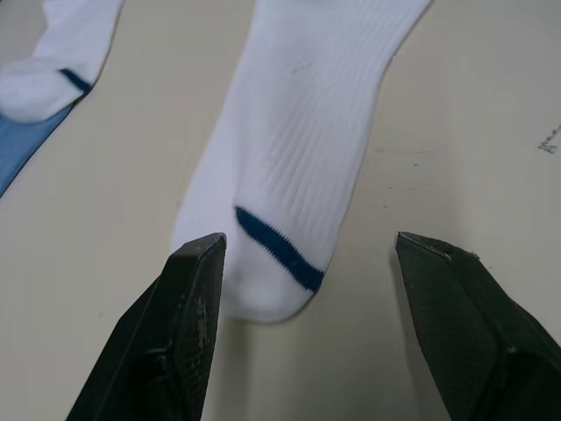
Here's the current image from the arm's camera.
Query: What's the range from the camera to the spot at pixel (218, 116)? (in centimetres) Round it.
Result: 17 centimetres
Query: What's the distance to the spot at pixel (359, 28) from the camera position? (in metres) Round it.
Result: 0.16 metres
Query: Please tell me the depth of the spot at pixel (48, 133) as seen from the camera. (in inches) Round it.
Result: 9 inches
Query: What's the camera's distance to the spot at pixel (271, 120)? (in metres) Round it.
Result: 0.15 metres
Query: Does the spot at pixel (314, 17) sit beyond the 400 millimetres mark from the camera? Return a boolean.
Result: False
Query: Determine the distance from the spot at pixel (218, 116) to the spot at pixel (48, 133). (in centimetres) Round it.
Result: 13 centimetres
